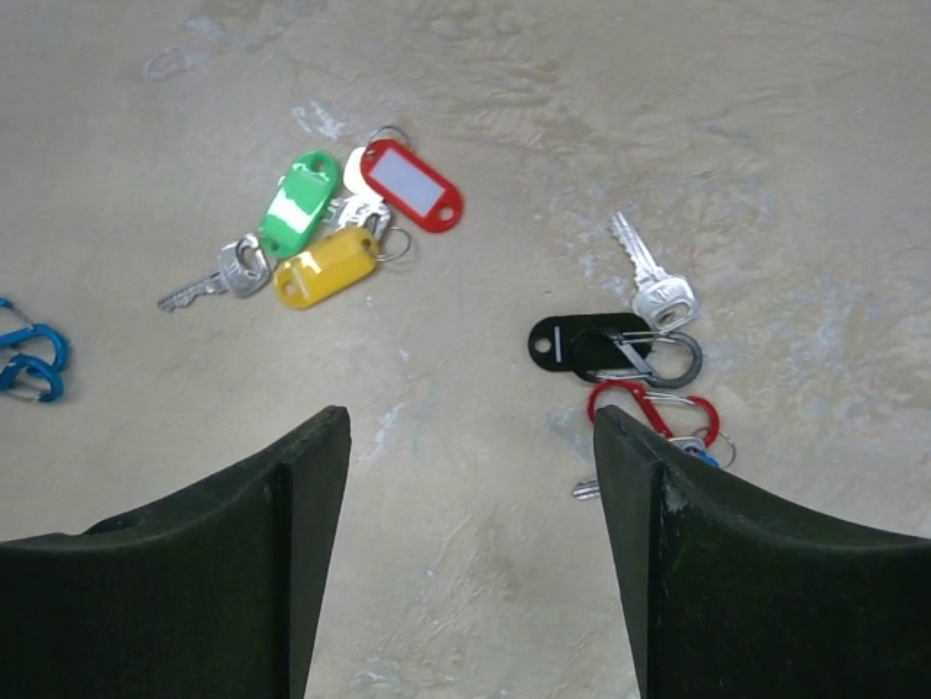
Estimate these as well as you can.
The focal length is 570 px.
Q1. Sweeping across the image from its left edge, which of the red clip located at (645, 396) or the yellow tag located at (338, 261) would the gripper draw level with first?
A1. the yellow tag

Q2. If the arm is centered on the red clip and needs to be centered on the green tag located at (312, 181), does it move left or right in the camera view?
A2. left

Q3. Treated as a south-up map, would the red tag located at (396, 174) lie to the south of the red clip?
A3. yes

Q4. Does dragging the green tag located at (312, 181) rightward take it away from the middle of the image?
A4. no

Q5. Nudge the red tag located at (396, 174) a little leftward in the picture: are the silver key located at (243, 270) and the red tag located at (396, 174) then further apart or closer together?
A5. closer together

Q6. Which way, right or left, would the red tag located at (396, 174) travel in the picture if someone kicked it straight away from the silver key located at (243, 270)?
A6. right

